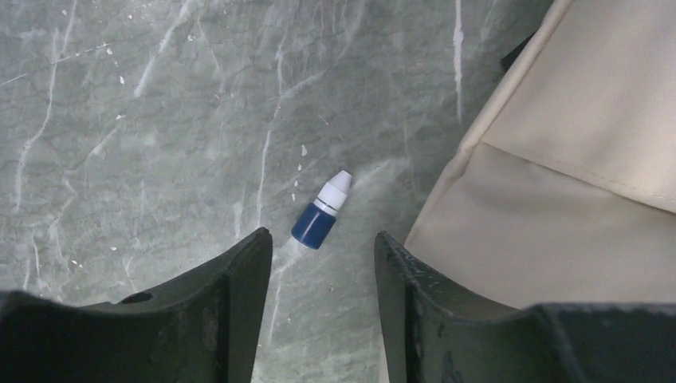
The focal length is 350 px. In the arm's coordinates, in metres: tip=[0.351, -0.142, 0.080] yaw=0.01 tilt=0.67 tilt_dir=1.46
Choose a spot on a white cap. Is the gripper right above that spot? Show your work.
White cap: pixel (332, 195)
Going straight down, the gripper lands at: (317, 199)
Gap right in the image ~ 0.008 m
Gap up in the image ~ 0.003 m
Image right, in the arm's axes = (cos(yaw), sin(yaw)) = (cos(0.01), sin(0.01)) = (1.000, 0.010)
Image up, in the arm's axes = (-sin(yaw), cos(yaw)) = (-0.010, 1.000)
Move = gap right * image right + gap up * image up = 0.008 * (1.000, 0.010) + 0.003 * (-0.010, 1.000) = (0.008, 0.003) m
New position = tip + move = (0.351, -0.142) + (0.008, 0.003) = (0.359, -0.139) m
Length of the move = sqrt(0.008**2 + 0.003**2) = 0.009 m
Lined up (within 0.02 m)? 0.009 < 0.02, so yes
